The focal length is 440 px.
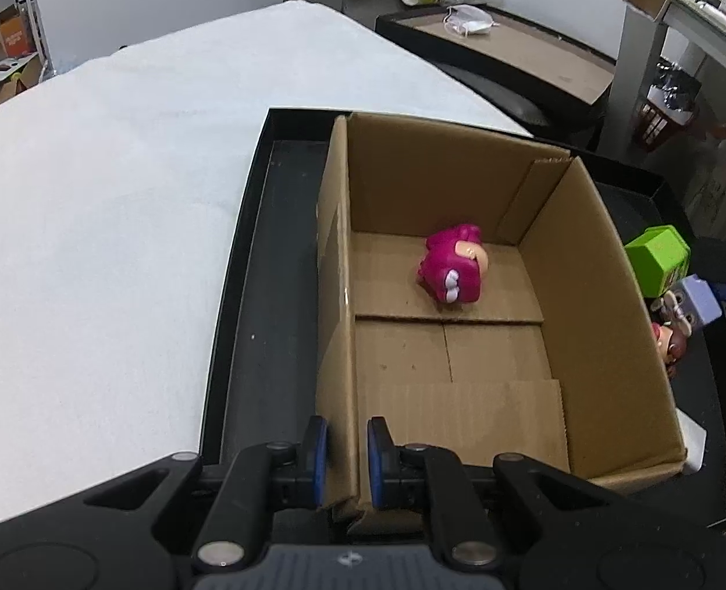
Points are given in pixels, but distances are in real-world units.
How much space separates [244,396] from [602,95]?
578 millimetres

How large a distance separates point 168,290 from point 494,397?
21.4 centimetres

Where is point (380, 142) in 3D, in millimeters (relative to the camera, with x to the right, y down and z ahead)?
(10, -85, 230)

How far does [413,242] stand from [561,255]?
98 millimetres

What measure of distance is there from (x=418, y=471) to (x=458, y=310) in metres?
0.18

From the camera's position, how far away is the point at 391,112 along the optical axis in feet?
1.36

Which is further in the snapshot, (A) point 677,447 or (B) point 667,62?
(B) point 667,62

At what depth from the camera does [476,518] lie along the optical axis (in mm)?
66

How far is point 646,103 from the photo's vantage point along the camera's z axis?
47.1 cm

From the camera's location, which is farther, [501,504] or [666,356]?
[666,356]

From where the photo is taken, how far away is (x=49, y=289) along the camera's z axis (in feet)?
0.82

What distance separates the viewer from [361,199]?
0.27 metres

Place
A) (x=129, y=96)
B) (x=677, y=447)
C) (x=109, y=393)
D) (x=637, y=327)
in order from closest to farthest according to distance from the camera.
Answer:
(x=677, y=447)
(x=637, y=327)
(x=109, y=393)
(x=129, y=96)

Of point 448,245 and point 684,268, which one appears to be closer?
point 448,245

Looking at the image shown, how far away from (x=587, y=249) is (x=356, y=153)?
143 mm

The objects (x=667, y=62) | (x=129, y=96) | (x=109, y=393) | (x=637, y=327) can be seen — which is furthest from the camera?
(x=667, y=62)

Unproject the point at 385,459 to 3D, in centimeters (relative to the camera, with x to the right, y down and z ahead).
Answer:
(0.6, 4.0, 10.2)

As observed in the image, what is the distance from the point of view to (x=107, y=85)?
16.06 inches

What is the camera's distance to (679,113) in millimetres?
507

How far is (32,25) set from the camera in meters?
0.98

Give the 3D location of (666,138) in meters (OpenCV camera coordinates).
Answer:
(0.445, -0.236, 0.489)

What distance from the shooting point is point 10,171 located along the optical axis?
1.036 feet

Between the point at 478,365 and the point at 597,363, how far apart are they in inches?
2.88
